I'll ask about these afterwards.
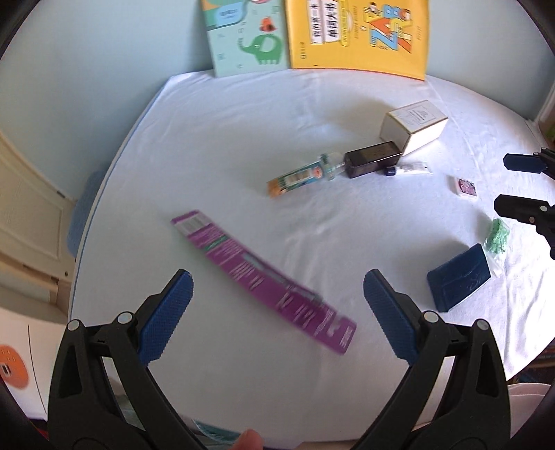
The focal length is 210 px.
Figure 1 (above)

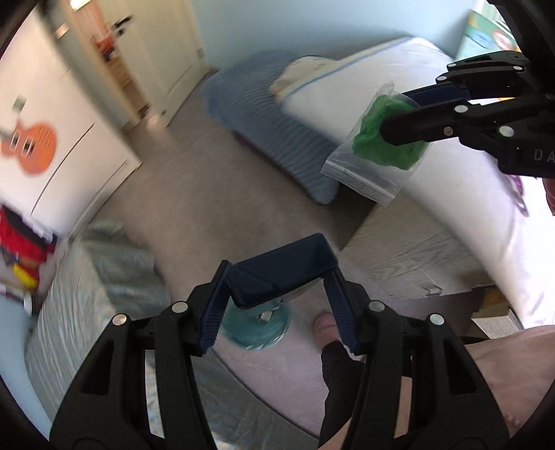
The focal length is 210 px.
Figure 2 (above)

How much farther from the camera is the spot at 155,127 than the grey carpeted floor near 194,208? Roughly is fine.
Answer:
Roughly 0.33m.
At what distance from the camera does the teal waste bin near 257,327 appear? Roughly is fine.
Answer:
Roughly 0.77m.
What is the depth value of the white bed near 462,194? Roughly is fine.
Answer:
Roughly 0.21m.
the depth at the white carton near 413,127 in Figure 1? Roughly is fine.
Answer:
Roughly 0.22m.
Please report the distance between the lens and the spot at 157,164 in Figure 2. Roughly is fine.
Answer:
Roughly 1.24m.
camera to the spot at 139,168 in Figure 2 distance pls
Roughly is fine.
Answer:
Roughly 1.25m.
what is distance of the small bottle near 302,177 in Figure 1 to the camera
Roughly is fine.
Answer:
Roughly 0.24m.
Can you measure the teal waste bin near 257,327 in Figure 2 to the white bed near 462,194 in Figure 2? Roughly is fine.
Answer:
Roughly 0.80m.
